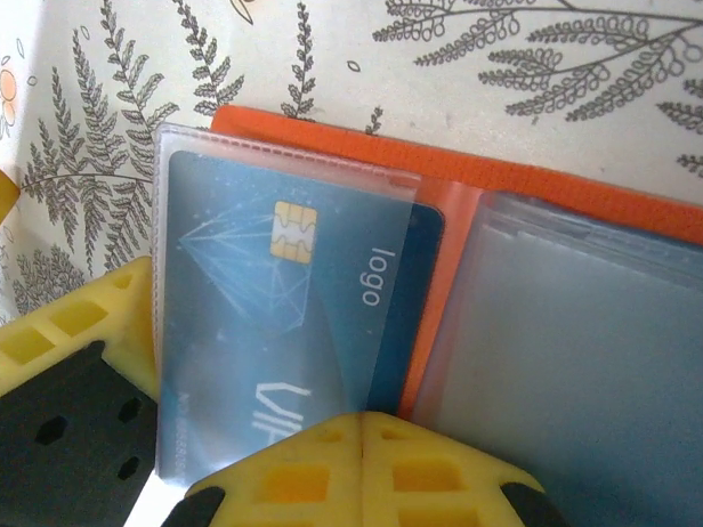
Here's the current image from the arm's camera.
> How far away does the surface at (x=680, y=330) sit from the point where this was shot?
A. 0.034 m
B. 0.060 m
B
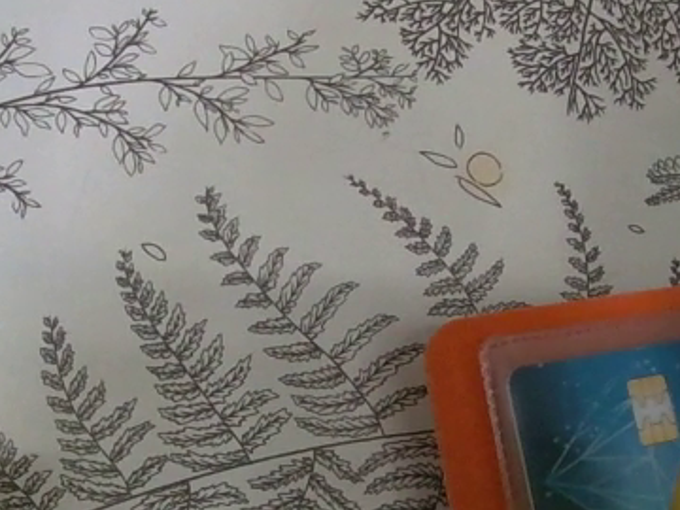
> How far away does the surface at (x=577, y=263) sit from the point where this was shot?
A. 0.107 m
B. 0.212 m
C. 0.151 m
C
